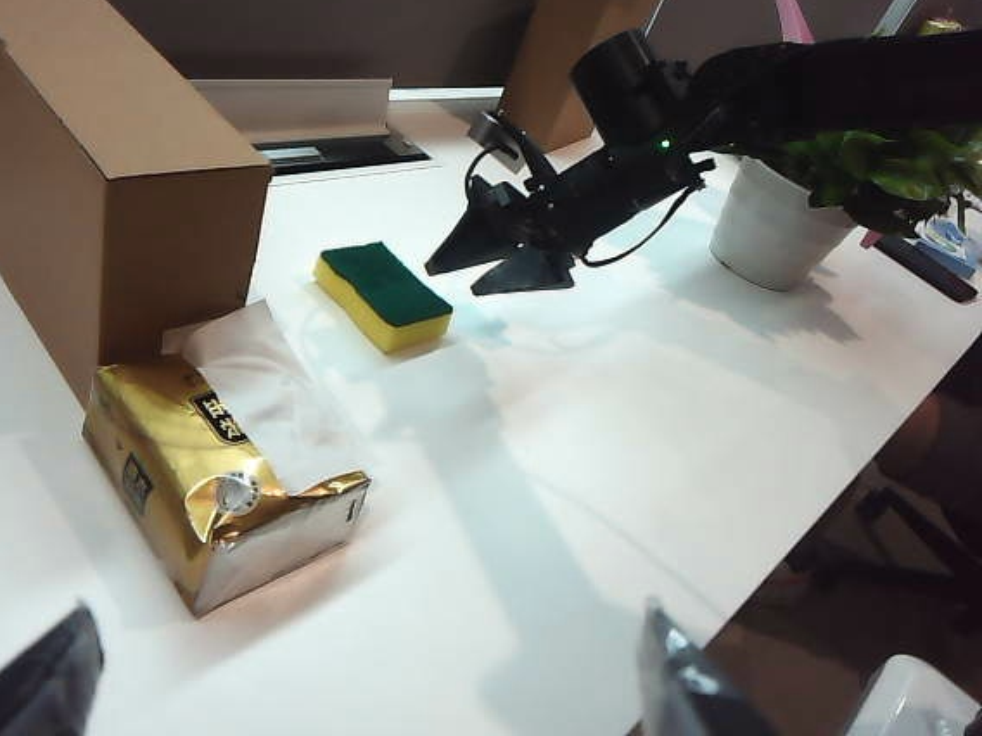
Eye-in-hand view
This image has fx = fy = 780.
From the camera's own point of view, is the tissue pack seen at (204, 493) toward its right or left? left
When adding a border on one side to centre the tissue pack, which side is left without a border, right or left? right
